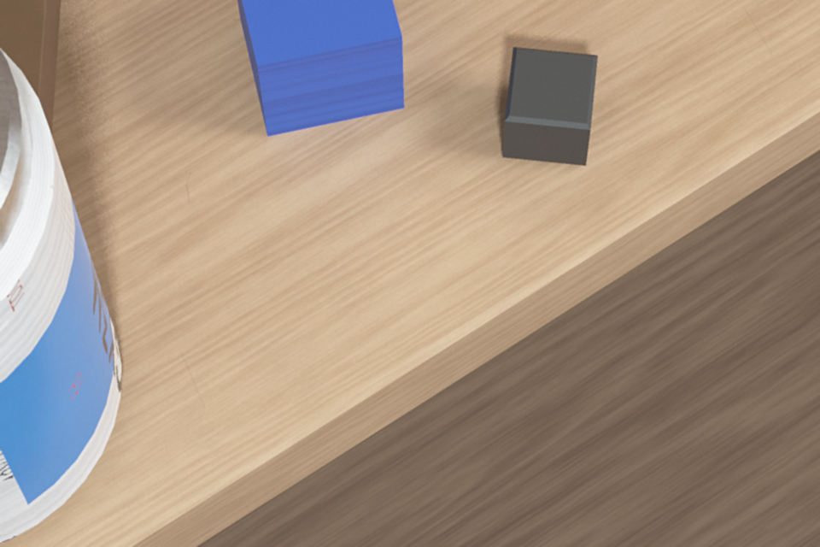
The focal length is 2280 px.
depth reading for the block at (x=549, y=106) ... 55.9 centimeters
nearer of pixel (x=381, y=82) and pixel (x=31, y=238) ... Pixel (x=31, y=238)
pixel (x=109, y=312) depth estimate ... 56.1 centimeters
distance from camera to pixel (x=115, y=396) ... 53.9 centimeters
